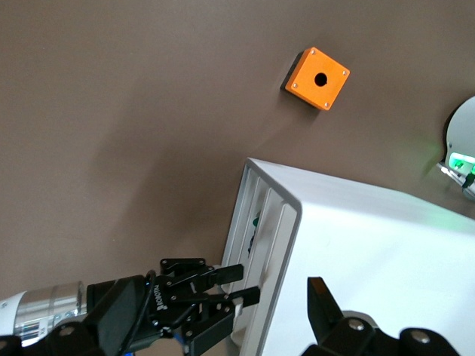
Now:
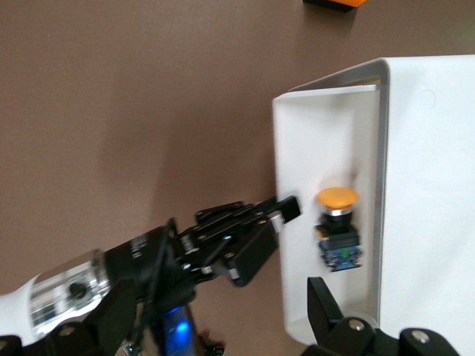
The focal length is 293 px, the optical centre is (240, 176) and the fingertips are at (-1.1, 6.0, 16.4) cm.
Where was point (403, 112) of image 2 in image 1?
[305, 241]
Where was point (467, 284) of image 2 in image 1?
out of view
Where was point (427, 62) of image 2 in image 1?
[332, 211]
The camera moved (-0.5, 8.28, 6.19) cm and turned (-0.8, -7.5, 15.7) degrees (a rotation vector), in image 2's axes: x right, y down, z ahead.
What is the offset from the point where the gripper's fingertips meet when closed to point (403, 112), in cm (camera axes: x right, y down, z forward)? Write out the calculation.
Same point in image 1: (305, 241)
Lens distortion: small
Without the rotation = (305, 241) rotated by (0.8, 7.5, -15.7) degrees = (362, 213)
Shift in y = 213 - 112 = 101 px
Pixels from centre = 213 - 176 = 37 px
Depth = (focal length · move down - pixels from centre · move ahead) / shift = (293 · 8.28 - 37 · 6.19) / 101 = (2426.04 - 229.03) / 101 = 2197.01 / 101 = 21.8 cm
Right of the camera ≈ 12.3 cm
Down from the camera ≈ -4.8 cm
Offset = (right, down, depth) - fingertips = (12.3, -4.8, 21.8) - (-1.1, 6.0, 16.4) = (13.4, -10.8, 5.4) cm
Between the fingers? no
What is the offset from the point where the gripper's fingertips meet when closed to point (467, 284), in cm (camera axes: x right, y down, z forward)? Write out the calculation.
Same point in image 1: out of view, so can't triangulate
Estimated depth ≈ 25.5 cm
Right of the camera ≈ 20.0 cm
Down from the camera ≈ 9.5 cm
Offset = (right, down, depth) - fingertips = (20.0, 9.5, 25.5) - (-1.1, 6.0, 16.4) = (21.1, 3.5, 9.1) cm
Between the fingers? no
